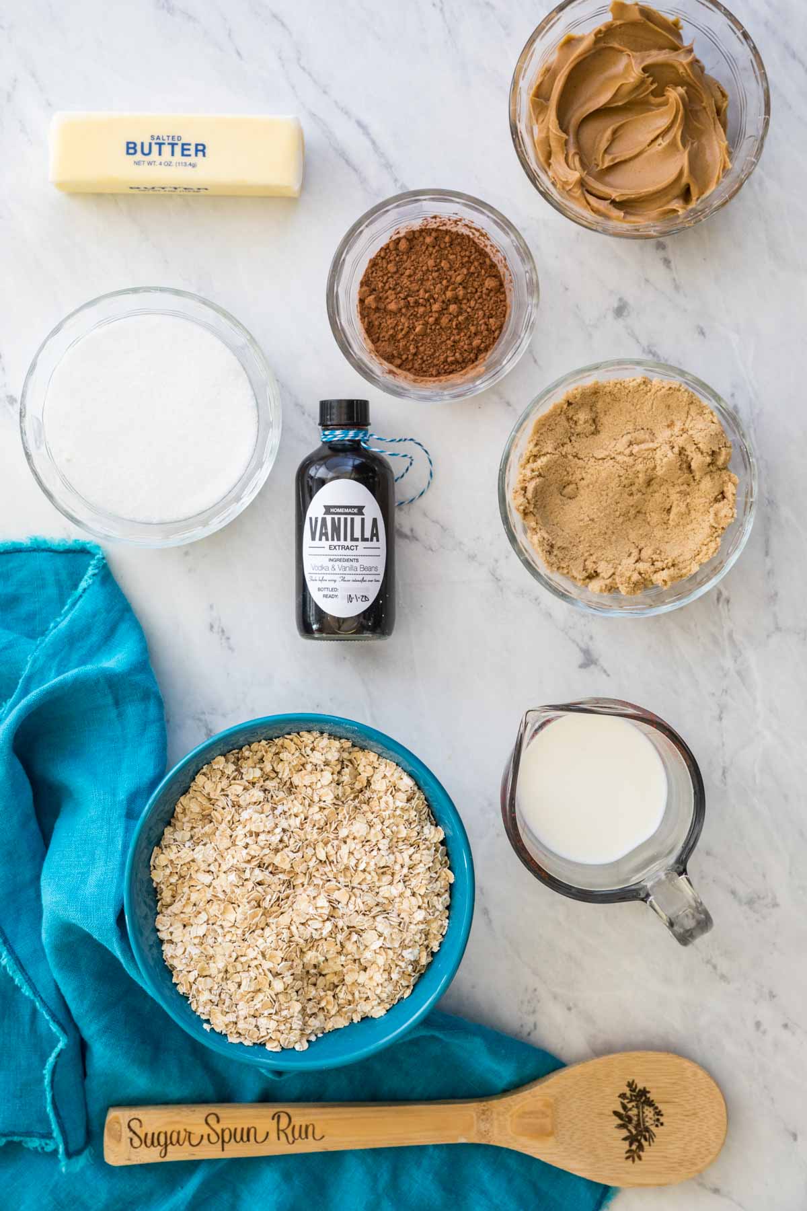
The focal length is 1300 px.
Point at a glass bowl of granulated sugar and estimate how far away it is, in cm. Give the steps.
Location: (150, 418)
Edges: (36, 352), (264, 478)
Size in the image = √((264 − 36)² + (478 − 352)²) = 260 px
Physical size ≈ 12.8 cm
Distance from the camera = focal length × physical size / size in the image = 1300 × 12.8 / 260 = 64.0 cm
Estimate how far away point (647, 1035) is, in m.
0.645
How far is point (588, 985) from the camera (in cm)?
64.4
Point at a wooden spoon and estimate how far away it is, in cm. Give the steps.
Location: (525, 1119)
Edges: (104, 1133), (723, 1114)
Size in the image = √((723 − 104)² + (1133 − 1114)²) = 619 px
Physical size ≈ 29.5 cm
Distance from the camera = focal length × physical size / size in the image = 1300 × 29.5 / 619 = 62.0 cm
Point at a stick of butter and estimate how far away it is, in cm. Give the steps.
Location: (177, 153)
Edges: (51, 151), (302, 157)
Size in the image = √((302 − 51)² + (157 − 151)²) = 251 px
Physical size ≈ 12.1 cm
Distance from the camera = focal length × physical size / size in the image = 1300 × 12.1 / 251 = 62.7 cm
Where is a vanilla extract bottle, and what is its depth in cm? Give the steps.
Location: (343, 531)
Edges: (343, 399), (346, 637)
Size in the image = √((346 − 343)² + (637 − 399)²) = 238 px
Physical size ≈ 11.1 cm
Distance from the camera = focal length × physical size / size in the image = 1300 × 11.1 / 238 = 60.6 cm
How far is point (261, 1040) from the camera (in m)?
0.567
